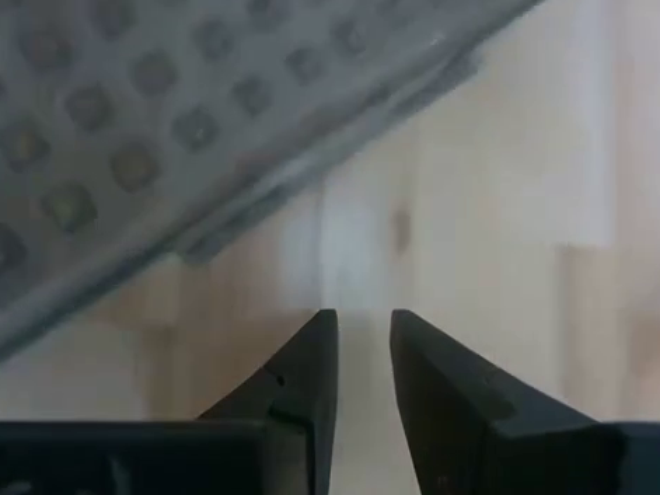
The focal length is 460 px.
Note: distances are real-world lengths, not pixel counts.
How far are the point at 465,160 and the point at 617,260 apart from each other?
0.064 meters

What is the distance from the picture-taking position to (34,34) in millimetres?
103

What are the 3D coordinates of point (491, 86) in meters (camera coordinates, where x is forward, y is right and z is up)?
(0.144, 0.051, 0.051)

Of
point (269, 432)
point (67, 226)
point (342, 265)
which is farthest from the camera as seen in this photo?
point (342, 265)

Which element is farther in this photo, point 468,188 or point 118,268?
point 468,188

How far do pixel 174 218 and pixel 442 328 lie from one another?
0.262ft

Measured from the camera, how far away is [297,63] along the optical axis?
0.397ft

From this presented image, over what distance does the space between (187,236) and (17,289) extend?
0.127ft

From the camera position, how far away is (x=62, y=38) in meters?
0.104

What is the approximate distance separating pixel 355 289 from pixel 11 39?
102mm

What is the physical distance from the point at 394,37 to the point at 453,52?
20 millimetres

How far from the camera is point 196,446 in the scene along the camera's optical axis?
3.5 cm

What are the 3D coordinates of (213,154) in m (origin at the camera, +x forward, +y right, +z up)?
(0.113, -0.029, 0.023)

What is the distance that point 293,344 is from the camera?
0.084 meters

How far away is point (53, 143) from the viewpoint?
10.3cm

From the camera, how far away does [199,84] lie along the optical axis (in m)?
0.113

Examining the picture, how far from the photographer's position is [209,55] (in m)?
0.114

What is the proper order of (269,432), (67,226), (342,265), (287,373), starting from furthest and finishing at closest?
(342,265), (67,226), (287,373), (269,432)

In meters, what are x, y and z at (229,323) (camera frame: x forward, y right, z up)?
(0.115, -0.026, -0.019)

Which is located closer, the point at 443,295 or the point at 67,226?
the point at 67,226

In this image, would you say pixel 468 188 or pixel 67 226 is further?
pixel 468 188

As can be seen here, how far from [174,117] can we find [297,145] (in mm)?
32

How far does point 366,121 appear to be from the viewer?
128mm
